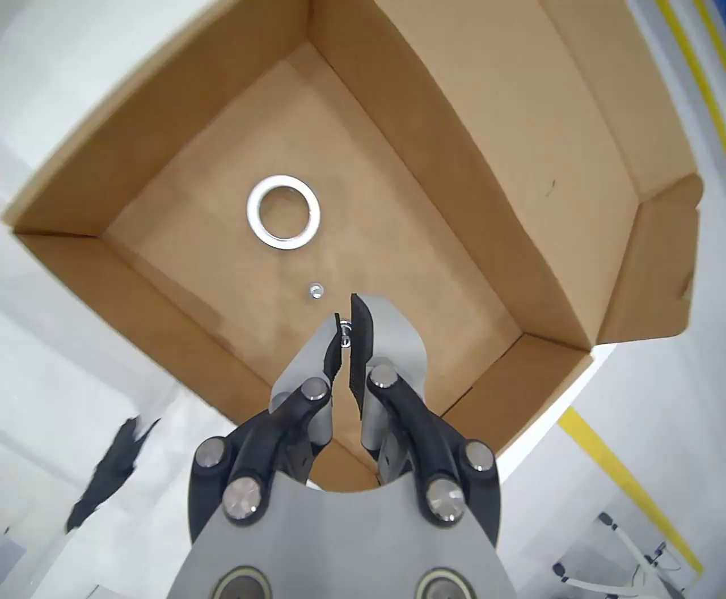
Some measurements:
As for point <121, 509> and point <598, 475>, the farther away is point <598, 475>.
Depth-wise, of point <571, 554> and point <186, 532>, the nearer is point <186, 532>.
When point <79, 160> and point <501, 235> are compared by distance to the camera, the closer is point <79, 160>.
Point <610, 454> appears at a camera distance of 48.4 inches.
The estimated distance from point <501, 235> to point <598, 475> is 71.1 inches.
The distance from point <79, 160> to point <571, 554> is 95.2 inches.
